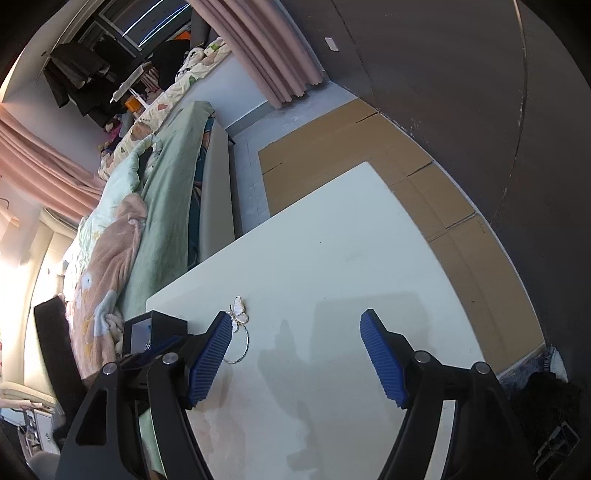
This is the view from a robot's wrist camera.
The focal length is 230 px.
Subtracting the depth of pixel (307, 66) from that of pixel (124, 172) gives -0.43 m.
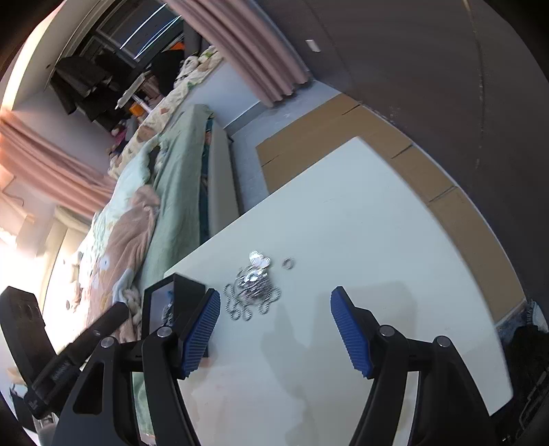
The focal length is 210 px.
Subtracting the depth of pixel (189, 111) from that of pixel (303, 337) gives -1.00 m.
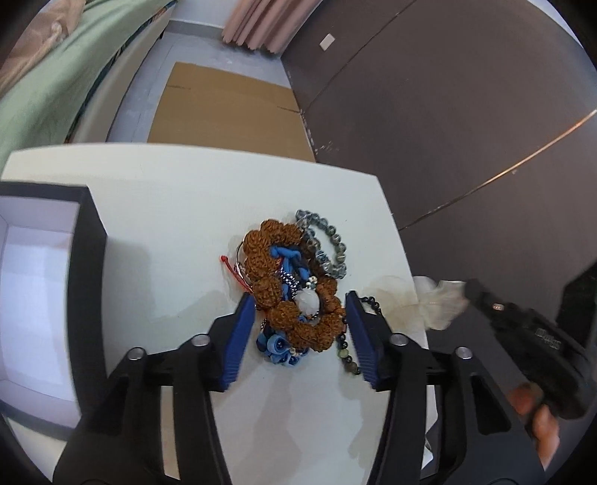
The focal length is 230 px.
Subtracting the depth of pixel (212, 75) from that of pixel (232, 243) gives -0.70 m.
